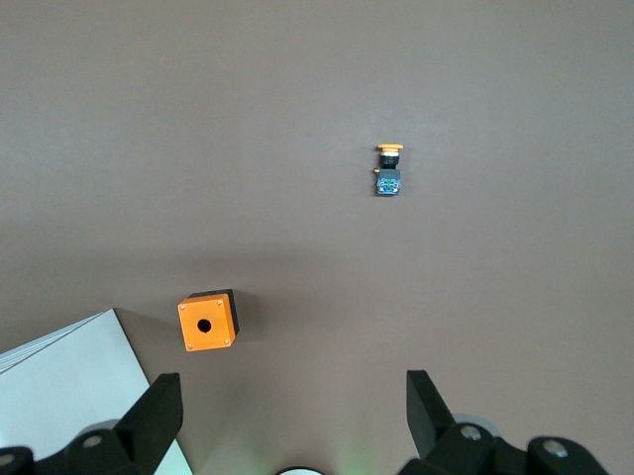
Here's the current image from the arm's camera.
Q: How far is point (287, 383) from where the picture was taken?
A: Roughly 666 millimeters.
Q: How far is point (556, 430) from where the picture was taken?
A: Roughly 669 millimeters.
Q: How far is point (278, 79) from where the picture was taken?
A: Roughly 593 millimeters.
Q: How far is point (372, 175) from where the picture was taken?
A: Roughly 612 millimeters.
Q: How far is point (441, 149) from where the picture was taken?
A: Roughly 604 millimeters.
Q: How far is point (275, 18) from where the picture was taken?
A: Roughly 580 millimeters.
